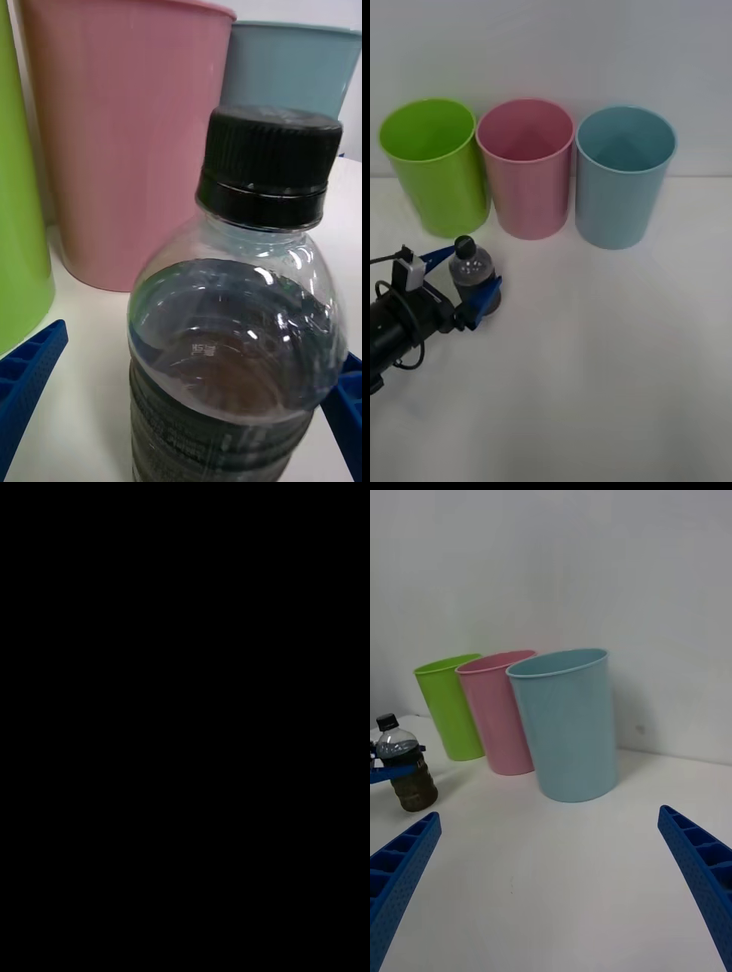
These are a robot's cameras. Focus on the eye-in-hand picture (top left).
Operator: Along the viewing direction, how far away is the surface at column 116, row 84?
A: 114 millimeters B: 71 millimeters C: 44 millimeters D: 184 millimeters
Robot: D
Operator: What distance separates the surface at column 105, row 376 from the camera?
A: 99 millimeters B: 47 millimeters C: 209 millimeters
Robot: C
Operator: I'm wondering how far the surface at column 47, row 106 is from the surface at column 105, row 376.
A: 26 millimeters B: 194 millimeters C: 99 millimeters D: 51 millimeters
Robot: B
Operator: Give me the depth of the surface at column 90, row 358.
A: 220 millimeters B: 133 millimeters C: 80 millimeters
Robot: A
Operator: How far off is the surface at column 44, row 152 from whoever took this picture?
A: 398 millimeters B: 668 millimeters C: 141 millimeters D: 237 millimeters
Robot: D
Operator: Any idea how far the surface at column 126, row 360 is from the surface at column 323, row 29?
A: 305 millimeters B: 437 millimeters C: 900 millimeters D: 627 millimeters
Robot: A
Operator: Find the distance between the surface at column 47, row 106 and the camera.
A: 203 millimeters B: 114 millimeters
Robot: A
